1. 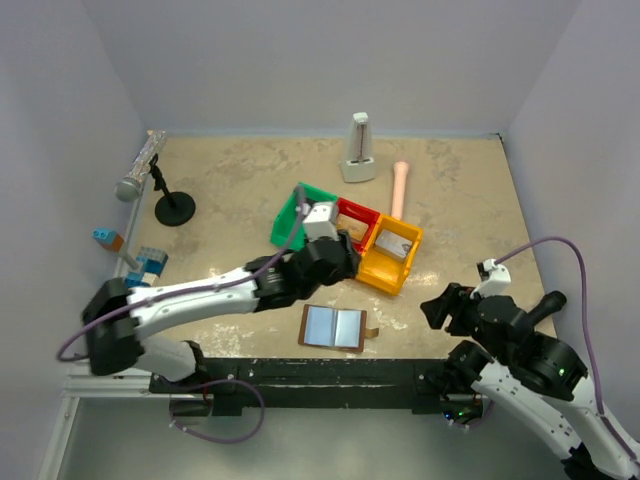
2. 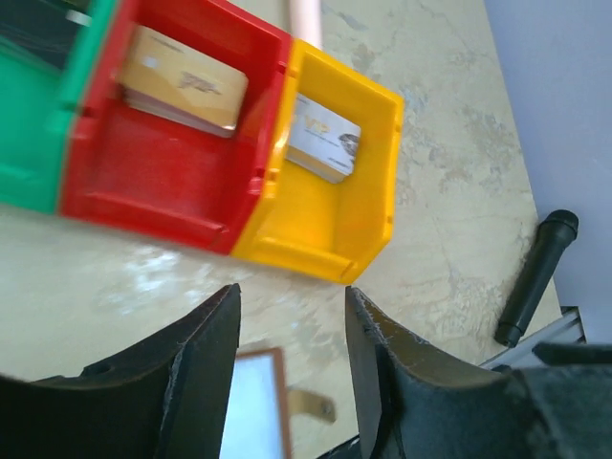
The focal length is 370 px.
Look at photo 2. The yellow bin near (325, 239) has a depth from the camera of 0.375 m.
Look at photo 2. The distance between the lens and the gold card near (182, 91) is 0.294 m.
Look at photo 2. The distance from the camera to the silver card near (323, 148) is 0.355 m.
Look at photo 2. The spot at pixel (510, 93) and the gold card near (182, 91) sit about 0.529 m from each other.
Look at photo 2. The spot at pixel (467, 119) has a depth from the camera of 0.523 m.
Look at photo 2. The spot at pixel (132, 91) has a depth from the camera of 0.281 m.
